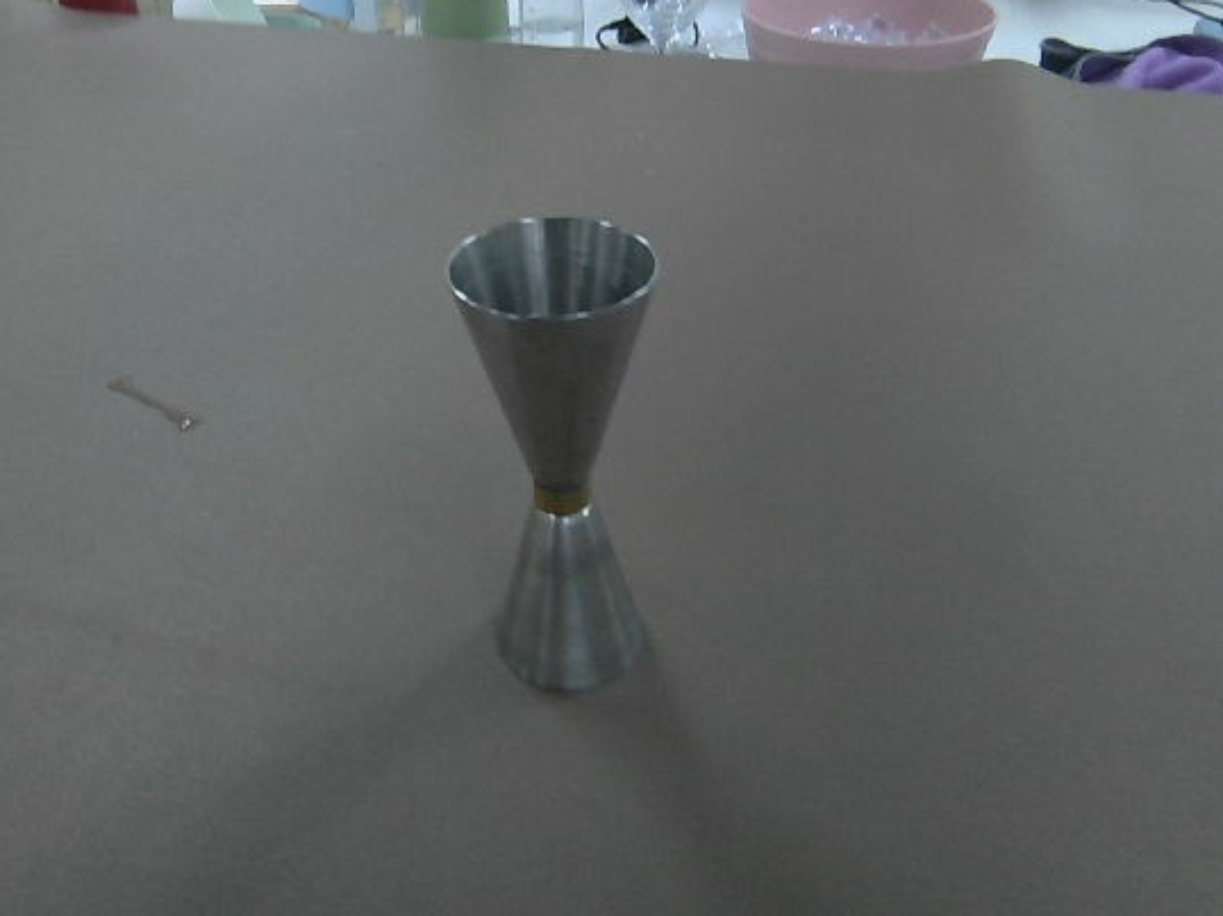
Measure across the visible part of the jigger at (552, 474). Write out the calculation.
Physical size ≈ 12.3 cm
Edge pixels: (552, 219), (552, 687)
Size in the image = 687 − 219 = 468 px
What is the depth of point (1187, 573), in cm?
30.9
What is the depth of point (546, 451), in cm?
24.7
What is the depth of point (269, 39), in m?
0.79
